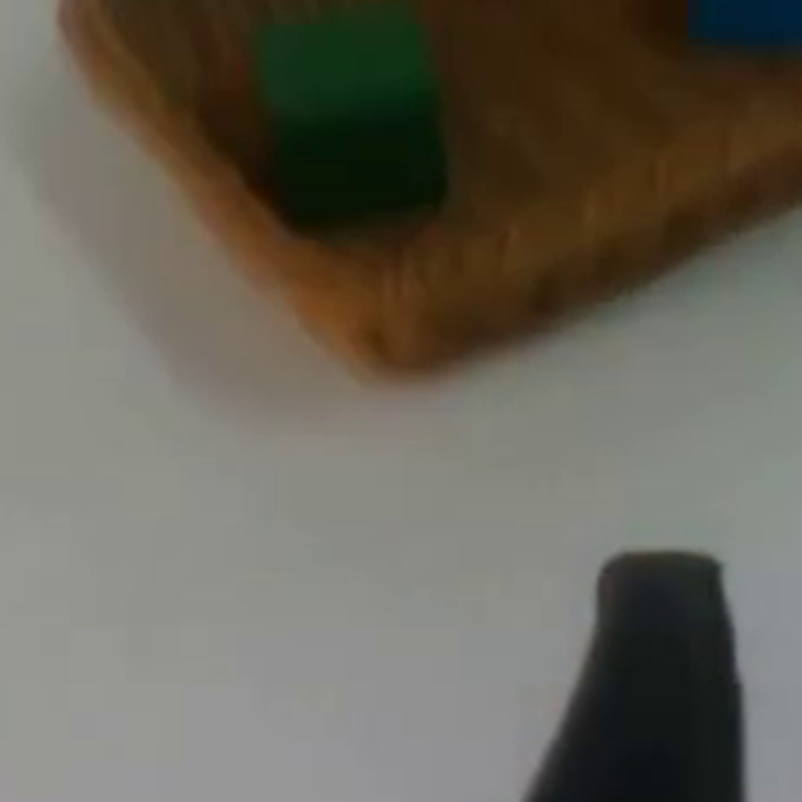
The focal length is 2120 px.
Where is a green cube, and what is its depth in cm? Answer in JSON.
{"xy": [348, 81], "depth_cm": 61.9}
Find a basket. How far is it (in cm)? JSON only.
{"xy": [571, 116], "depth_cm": 68.4}
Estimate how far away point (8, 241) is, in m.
0.662
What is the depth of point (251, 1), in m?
0.694
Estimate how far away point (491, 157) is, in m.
0.670
